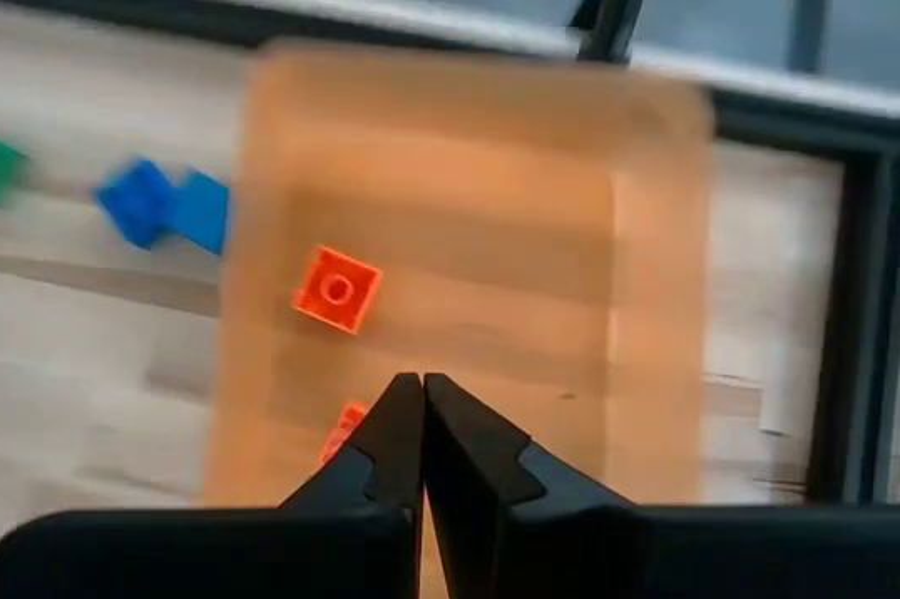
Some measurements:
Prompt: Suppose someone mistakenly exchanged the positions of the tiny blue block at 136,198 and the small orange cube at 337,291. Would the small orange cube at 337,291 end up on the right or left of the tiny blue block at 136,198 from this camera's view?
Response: left

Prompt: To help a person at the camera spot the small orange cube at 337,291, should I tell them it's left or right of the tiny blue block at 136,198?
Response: right

